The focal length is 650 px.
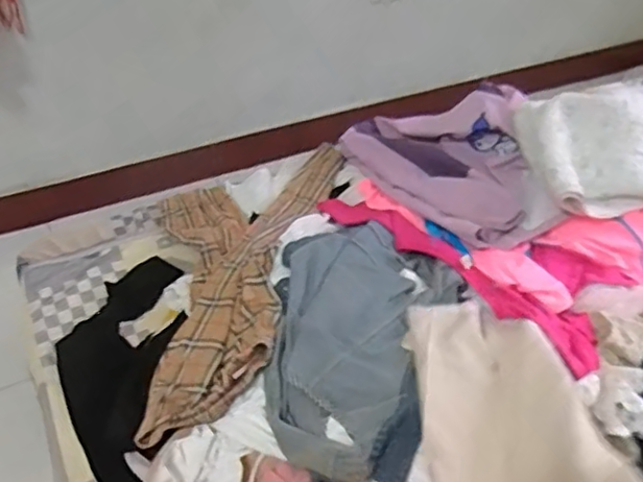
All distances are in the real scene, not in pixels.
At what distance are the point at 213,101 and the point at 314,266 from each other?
90.1 cm

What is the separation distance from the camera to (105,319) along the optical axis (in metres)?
1.080

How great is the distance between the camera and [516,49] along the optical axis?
2.215 meters

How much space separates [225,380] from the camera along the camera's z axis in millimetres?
902

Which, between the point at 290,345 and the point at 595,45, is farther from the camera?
the point at 595,45

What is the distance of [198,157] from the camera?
183.6 cm

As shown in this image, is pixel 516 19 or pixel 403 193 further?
pixel 516 19

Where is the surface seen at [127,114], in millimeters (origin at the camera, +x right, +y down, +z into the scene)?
(-491, -322, 1656)

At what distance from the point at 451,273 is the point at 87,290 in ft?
1.992

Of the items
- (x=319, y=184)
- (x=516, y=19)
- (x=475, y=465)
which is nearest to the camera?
(x=475, y=465)

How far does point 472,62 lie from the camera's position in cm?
217.1

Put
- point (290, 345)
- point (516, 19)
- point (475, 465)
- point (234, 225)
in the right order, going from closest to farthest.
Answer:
point (475, 465) → point (290, 345) → point (234, 225) → point (516, 19)

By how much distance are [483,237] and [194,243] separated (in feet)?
1.631

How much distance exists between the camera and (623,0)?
7.112 feet

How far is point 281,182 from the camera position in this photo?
4.343 ft

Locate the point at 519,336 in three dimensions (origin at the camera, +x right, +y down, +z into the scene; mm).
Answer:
(273, 132, 902)

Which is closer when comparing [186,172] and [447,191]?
[447,191]

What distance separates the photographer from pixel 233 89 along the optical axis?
1.743 m

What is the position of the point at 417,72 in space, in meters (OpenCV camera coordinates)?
(0.305, -0.539, 2.090)

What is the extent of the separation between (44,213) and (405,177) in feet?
3.342

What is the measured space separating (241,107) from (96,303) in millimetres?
869

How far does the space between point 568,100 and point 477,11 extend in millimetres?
990

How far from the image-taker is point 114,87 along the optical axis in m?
1.577
